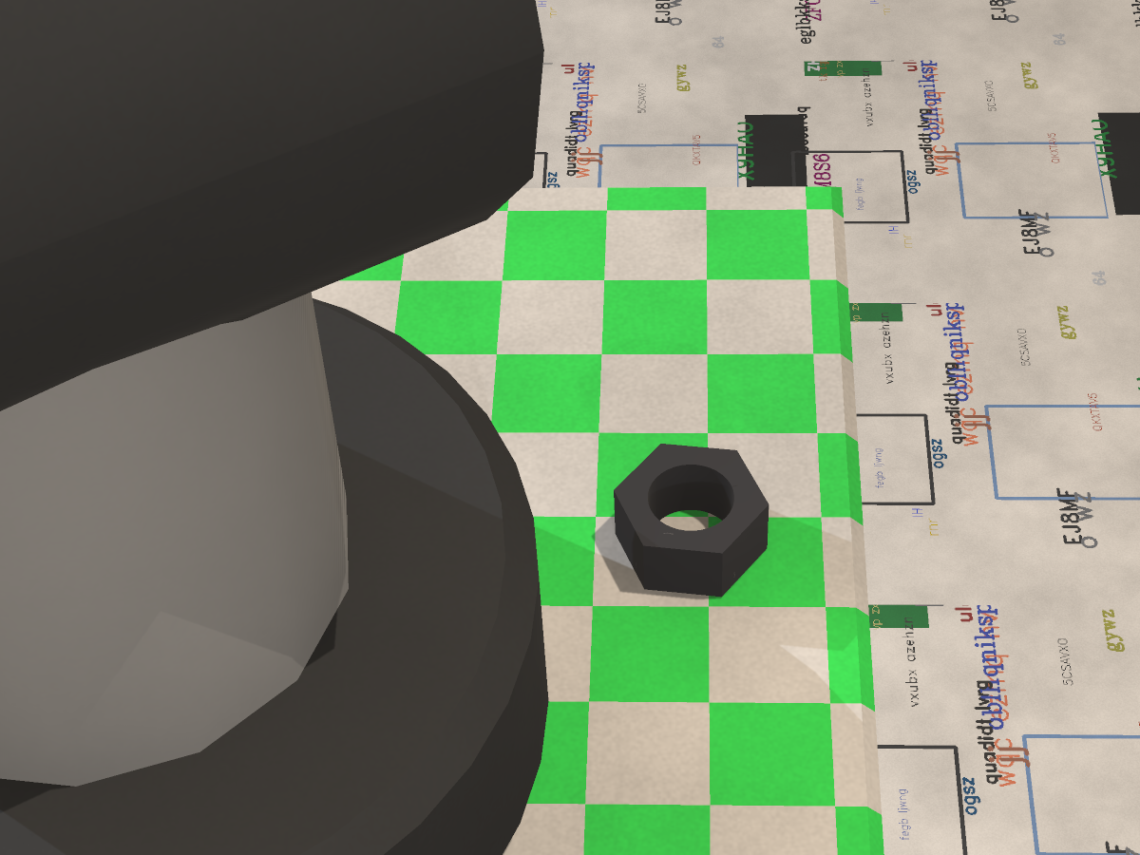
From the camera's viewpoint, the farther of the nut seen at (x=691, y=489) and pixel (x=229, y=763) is the nut seen at (x=691, y=489).
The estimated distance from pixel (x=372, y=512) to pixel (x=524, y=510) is 20 millimeters.
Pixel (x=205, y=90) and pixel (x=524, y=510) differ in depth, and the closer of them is pixel (x=205, y=90).
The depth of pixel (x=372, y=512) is 297 millimeters.
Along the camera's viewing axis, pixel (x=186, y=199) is 203 millimeters out.
